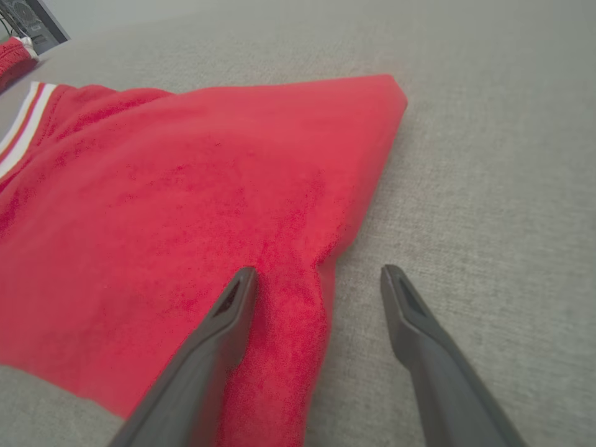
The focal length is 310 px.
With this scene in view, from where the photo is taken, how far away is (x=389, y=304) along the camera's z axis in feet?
0.312

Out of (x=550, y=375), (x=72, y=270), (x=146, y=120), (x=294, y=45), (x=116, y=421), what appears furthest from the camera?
(x=294, y=45)

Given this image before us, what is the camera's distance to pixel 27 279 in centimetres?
14.9

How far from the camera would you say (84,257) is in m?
0.143

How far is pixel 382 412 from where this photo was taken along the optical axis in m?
0.095

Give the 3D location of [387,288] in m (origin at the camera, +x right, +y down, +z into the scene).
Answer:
(0.029, 0.021, 0.097)

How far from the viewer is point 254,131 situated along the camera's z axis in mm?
145

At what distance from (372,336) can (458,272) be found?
0.130 ft

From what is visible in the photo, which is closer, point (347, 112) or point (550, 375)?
point (550, 375)

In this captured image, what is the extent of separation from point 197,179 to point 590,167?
17.2cm

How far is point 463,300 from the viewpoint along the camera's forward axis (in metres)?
0.105

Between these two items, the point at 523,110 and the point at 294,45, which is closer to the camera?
the point at 523,110

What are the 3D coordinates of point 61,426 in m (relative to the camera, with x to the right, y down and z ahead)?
(-0.093, 0.080, 0.121)

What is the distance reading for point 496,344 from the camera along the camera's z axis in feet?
0.313

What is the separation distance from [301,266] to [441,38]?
0.591 feet

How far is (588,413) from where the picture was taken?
0.080 metres

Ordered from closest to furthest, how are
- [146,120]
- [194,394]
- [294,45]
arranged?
[194,394], [146,120], [294,45]

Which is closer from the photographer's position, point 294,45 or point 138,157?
point 138,157

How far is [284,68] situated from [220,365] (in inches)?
7.98

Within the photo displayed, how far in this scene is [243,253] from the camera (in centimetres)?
12.4

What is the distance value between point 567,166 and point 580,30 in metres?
0.107

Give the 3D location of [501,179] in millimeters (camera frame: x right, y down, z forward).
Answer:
(88, -19, 128)

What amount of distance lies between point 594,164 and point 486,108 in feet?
0.178
